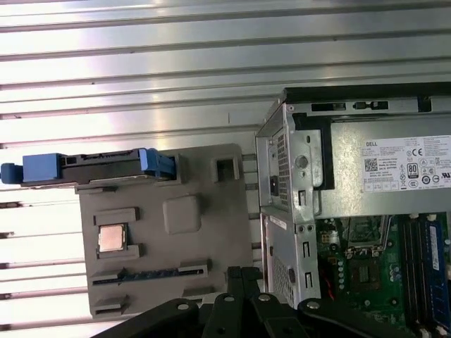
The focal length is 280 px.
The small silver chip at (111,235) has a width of 1.3 in.
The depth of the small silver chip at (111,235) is 14.0 in.
